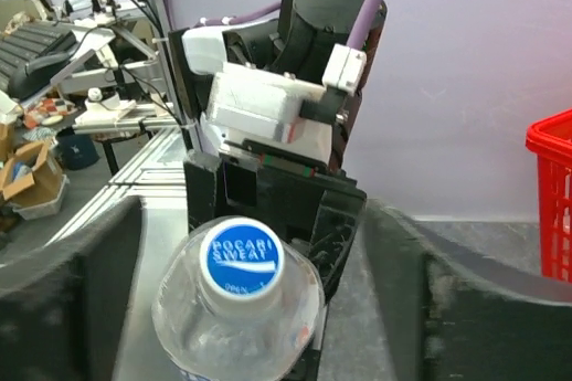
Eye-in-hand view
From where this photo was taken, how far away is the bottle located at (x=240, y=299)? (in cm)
14.3
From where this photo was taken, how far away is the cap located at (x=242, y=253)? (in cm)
14.9
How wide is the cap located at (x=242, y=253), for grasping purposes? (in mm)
29
